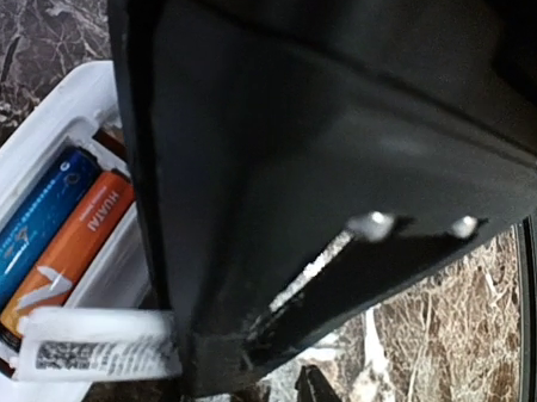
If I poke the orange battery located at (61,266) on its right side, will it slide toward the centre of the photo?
no

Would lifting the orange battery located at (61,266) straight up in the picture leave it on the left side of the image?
yes

